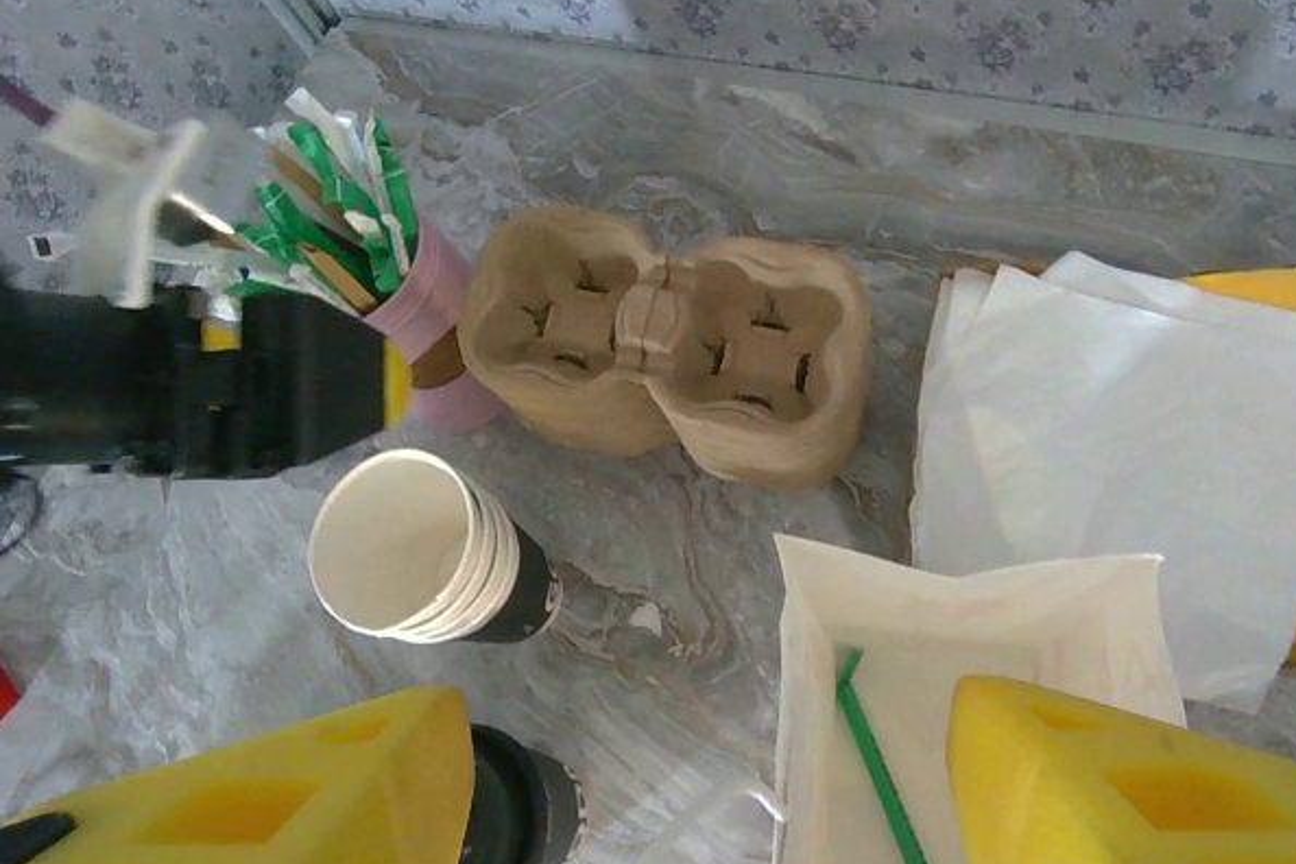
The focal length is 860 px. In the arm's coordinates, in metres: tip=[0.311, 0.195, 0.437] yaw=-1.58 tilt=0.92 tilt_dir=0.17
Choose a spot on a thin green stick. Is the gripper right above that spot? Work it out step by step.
Thin green stick: at (884, 795)
Spot straight below the gripper: (882, 796)
Error right in the picture ≈ 0.002 m
Error up in the picture ≈ 0.001 m
Picture right, in the arm's axes = (cos(yaw), sin(yaw)) = (cos(-1.58), sin(-1.58)) = (-0.009, -1.000)
Picture up, in the arm's axes = (-sin(yaw), cos(yaw)) = (1.000, -0.009)
Move = error right × picture right + error up × picture up = 0.002 × (-0.009, -1.000) + 0.001 × (1.000, -0.009) = (0.001, -0.002) m
Target = tip + move = (0.311, 0.195) + (0.001, -0.002) = (0.312, 0.193) m
Distance to move = √(0.001² + (-0.002)²) = 0.002 m
Lined up (within 0.02 m)? 0.002 < 0.02, so yes
